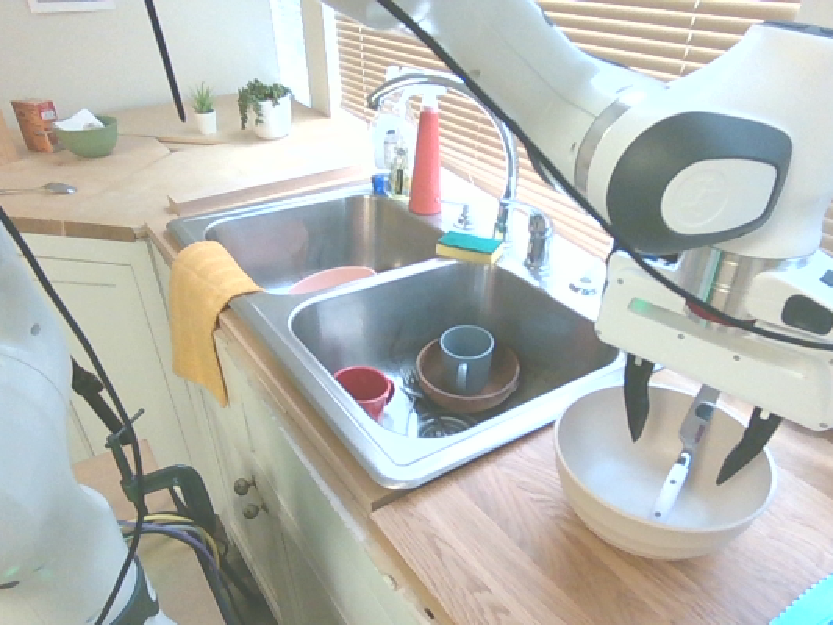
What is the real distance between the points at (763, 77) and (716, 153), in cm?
5.8
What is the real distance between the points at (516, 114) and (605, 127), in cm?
8.5
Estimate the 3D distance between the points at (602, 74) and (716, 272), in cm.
15.8
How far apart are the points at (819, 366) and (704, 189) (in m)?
0.175
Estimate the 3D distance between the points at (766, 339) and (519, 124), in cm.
24.2
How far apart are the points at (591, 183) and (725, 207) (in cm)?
7.9
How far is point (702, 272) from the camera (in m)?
0.437
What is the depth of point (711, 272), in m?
0.431
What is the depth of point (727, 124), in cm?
34.2
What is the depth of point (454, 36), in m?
0.378
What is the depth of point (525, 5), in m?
0.389
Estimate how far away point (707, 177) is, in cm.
34.8
